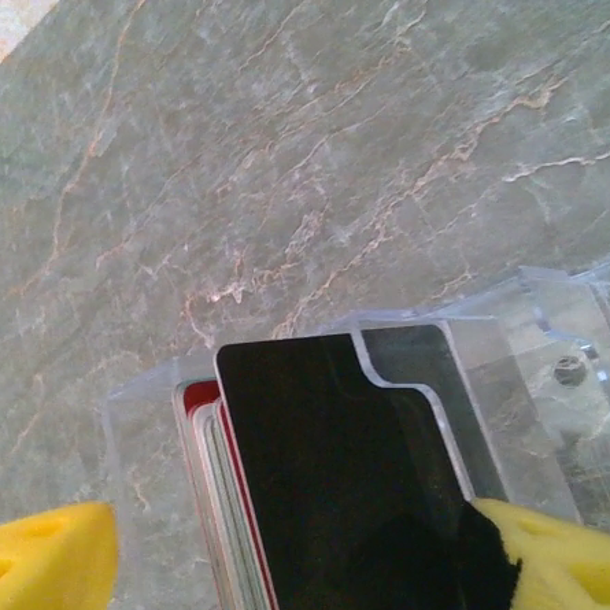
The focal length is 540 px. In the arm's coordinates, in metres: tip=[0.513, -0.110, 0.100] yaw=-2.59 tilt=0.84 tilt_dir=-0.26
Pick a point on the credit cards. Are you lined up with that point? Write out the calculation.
Credit cards: pixel (310, 439)
Where the gripper would land, going straight down: (282, 529)
Gap right in the picture ≈ 0.000 m
Gap up in the picture ≈ 0.015 m
Picture right, in the arm's axes = (cos(yaw), sin(yaw)) = (cos(-2.59), sin(-2.59)) = (-0.852, -0.524)
Picture up, in the arm's axes = (-sin(yaw), cos(yaw)) = (0.524, -0.852)
Move = gap right × picture right + gap up × picture up = 0.000 × (-0.852, -0.524) + 0.015 × (0.524, -0.852) = (0.008, -0.013) m
Target = tip + move = (0.513, -0.110) + (0.008, -0.013) = (0.521, -0.123) m
Length of the move = √(0.008² + (-0.013)²) = 0.015 m
Lined up (within 0.02 m)? 0.015 < 0.02, so yes
